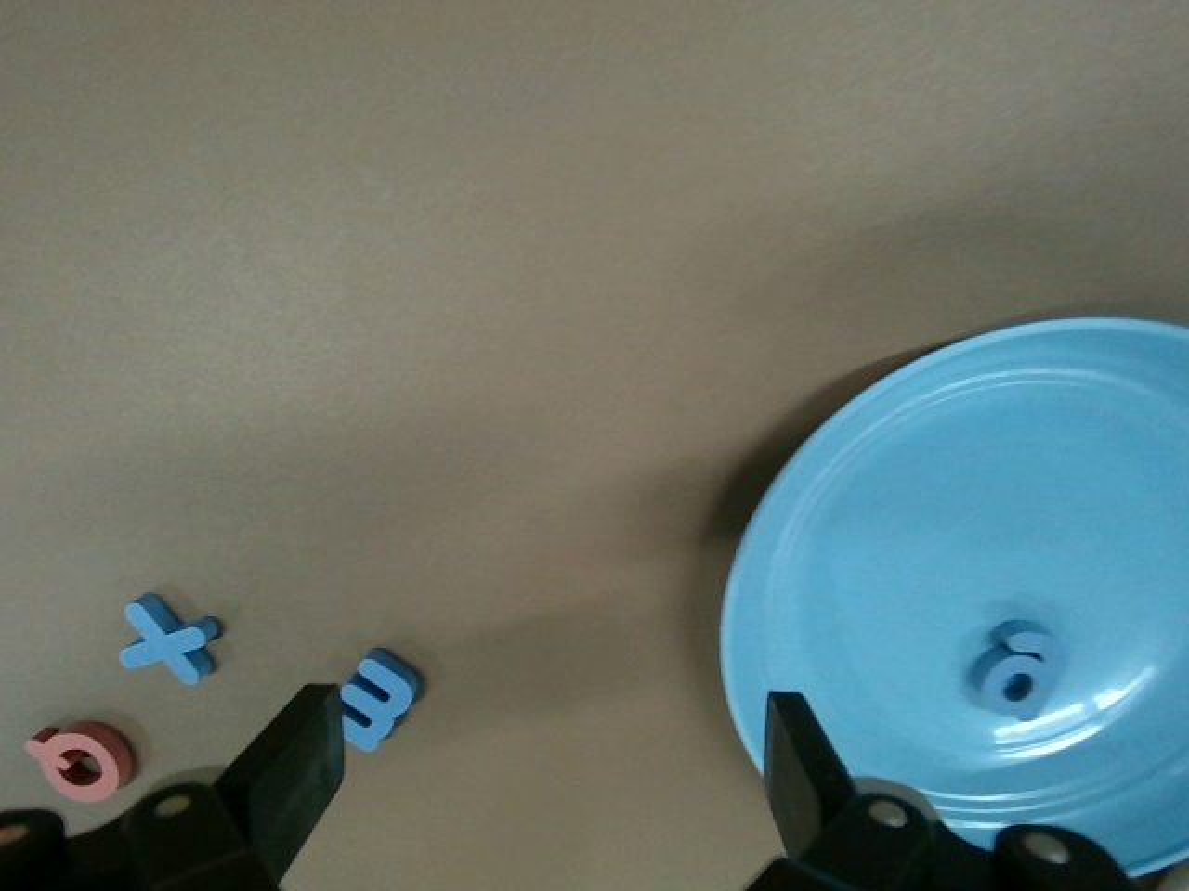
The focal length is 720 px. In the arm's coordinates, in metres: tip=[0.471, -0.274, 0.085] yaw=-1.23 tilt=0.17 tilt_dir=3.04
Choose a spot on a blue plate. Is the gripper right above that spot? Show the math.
Blue plate: at (1000, 483)
Going straight down, the gripper lands at: (589, 568)
Gap right in the picture: about 0.135 m
Gap up in the picture: about 0.033 m
Picture right, in the arm's axes = (cos(yaw), sin(yaw)) = (cos(-1.23), sin(-1.23)) = (0.334, -0.942)
Picture up, in the arm's axes = (-sin(yaw), cos(yaw)) = (0.942, 0.334)
Move = gap right * picture right + gap up * picture up = 0.135 * (0.334, -0.942) + 0.033 * (0.942, 0.334) = (0.076, -0.116) m
New position = tip + move = (0.471, -0.274) + (0.076, -0.116) = (0.547, -0.390) m
Distance to move = sqrt(0.076^2 + (-0.116)^2) = 0.139 m
Lined up (within 0.02 m)? 0.139 >= 0.02, so no
